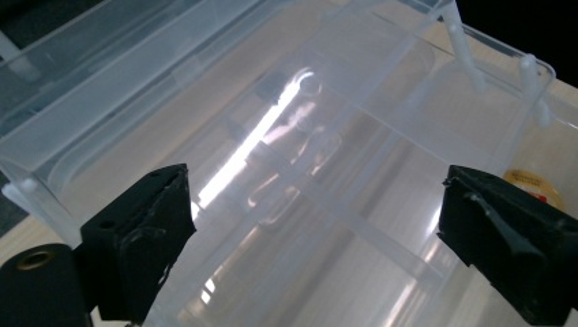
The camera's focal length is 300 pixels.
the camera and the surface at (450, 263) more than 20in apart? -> No.
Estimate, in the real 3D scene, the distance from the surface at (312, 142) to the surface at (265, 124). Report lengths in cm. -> About 6.0cm.
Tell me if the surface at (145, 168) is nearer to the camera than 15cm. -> No.
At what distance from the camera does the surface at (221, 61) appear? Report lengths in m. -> About 0.387m.
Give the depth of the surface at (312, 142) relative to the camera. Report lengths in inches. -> About 13.3in.
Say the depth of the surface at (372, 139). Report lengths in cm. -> About 34.2cm.
